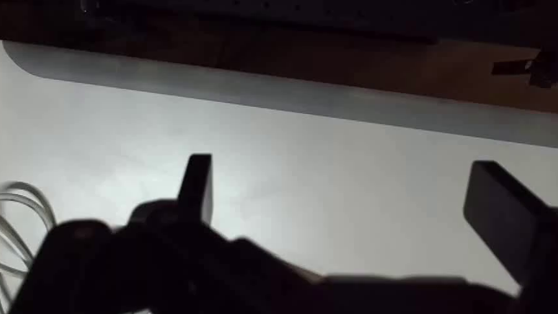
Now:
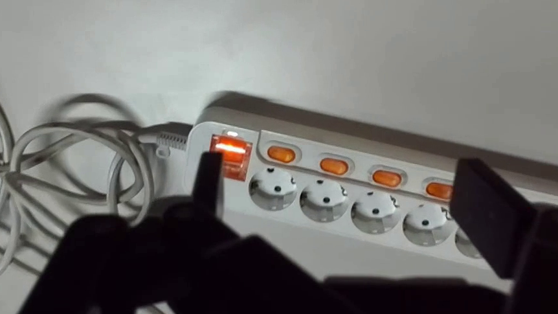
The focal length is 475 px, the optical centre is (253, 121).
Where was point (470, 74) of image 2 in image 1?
[413, 256]
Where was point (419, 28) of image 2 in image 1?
[379, 218]
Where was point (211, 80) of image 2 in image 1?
[226, 231]
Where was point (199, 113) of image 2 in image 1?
hidden
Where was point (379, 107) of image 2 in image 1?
[347, 270]
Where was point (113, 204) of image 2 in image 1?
out of view
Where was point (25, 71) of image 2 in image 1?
[85, 202]
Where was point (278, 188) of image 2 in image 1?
out of view
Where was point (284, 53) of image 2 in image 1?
[283, 220]
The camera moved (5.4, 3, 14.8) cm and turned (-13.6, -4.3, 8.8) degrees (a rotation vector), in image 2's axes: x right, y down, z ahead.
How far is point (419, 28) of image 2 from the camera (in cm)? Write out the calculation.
In image 1: (379, 218)
Lens distortion: small
With the camera's turn undone = (379, 218) rotated by (13.6, 4.3, -8.8) degrees = (421, 82)
Shift in y = 82 − 28 = 54 px
Pixels from centre = 82 − 121 = -39 px
Depth = (focal length × move down − pixels from centre × move ahead) / shift = (475 × 3 − (-39) × 14.8) / 54 = (1425 − (-577.2)) / 54 = 2002.2 / 54 = 37.1 cm
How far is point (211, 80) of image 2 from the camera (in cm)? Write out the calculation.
In image 1: (226, 231)
Lens distortion: small
With the camera's turn undone = (226, 231) rotated by (13.6, 4.3, -8.8) degrees = (270, 117)
Shift in x = 270 − 211 = 59 px
Pixels from centre = 270 − 253 = 17 px
Depth = (focal length × move right − pixels from centre × move ahead) / shift = (475 × 5.4 − 17 × 14.8) / 59 = (2565 − 251.6) / 59 = 2313.4 / 59 = 39.2 cm
